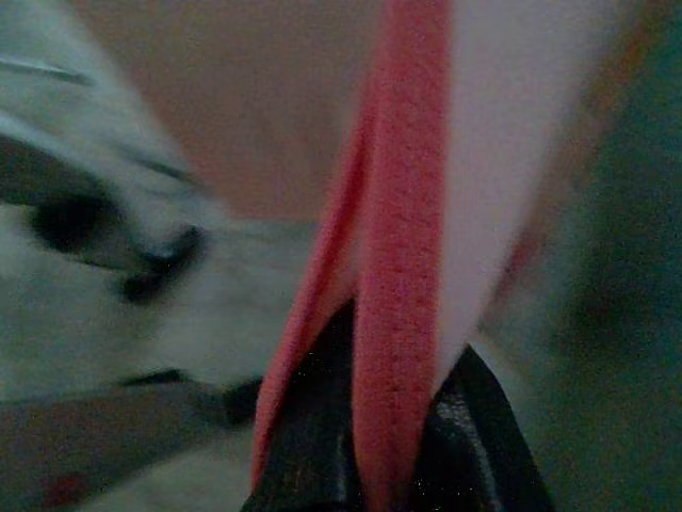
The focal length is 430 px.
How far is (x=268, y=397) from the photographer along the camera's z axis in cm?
6.7

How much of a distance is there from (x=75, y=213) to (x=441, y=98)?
0.56 m

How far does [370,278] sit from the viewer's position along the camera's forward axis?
0.06m

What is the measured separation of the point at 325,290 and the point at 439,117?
3.3cm

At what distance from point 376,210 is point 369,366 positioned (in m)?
0.02

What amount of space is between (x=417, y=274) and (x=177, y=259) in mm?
833

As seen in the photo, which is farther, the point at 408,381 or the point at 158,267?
the point at 158,267

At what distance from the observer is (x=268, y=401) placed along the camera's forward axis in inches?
2.60

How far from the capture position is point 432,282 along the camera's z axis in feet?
0.20

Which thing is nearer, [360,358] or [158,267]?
[360,358]

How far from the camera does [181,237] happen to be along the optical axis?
0.83m

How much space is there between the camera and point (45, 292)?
0.90 meters

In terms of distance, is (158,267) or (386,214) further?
(158,267)

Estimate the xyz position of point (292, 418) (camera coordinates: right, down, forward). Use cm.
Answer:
(-0.7, 2.4, 6.0)

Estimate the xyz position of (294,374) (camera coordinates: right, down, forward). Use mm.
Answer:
(-7, 20, 66)

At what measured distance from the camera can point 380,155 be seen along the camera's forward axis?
0.06 meters

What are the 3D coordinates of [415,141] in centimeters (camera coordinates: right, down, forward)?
(1.1, -1.5, 5.9)

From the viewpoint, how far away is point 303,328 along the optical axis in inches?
2.75

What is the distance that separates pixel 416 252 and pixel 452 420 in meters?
0.02

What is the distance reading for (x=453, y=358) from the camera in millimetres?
64
